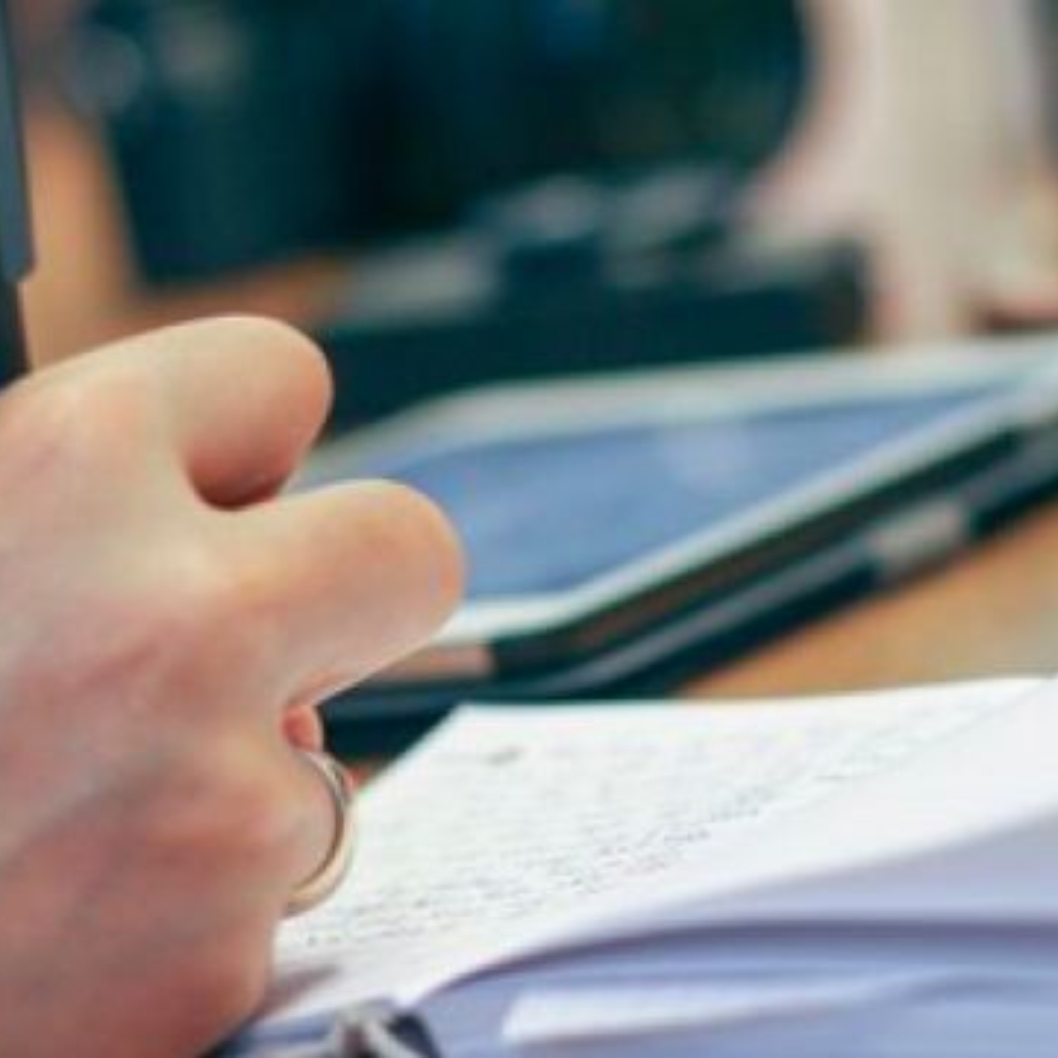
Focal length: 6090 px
What distance is the tablet screen from the camera at?
about 43.5 inches

How far does the tablet device lie from the point of view of this shot?
about 42.0 inches

